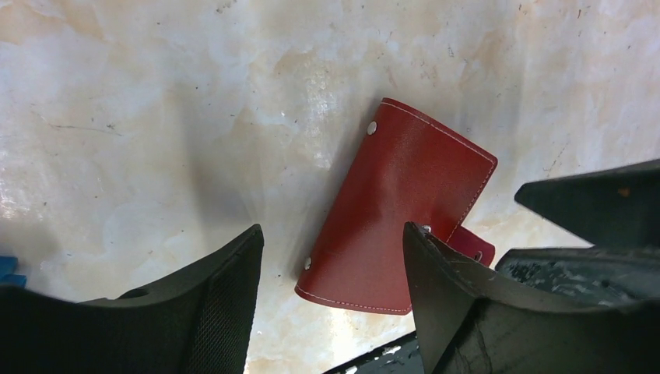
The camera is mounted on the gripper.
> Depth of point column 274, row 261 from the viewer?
0.168 meters
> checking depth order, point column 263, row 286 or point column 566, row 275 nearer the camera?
point column 566, row 275
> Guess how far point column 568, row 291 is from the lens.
0.123 meters
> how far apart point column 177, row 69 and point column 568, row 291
0.168 meters
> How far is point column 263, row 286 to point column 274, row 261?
0.014 meters
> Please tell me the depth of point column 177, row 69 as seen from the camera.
0.126 meters
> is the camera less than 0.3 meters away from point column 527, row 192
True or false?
true
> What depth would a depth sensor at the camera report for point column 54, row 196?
0.121 meters
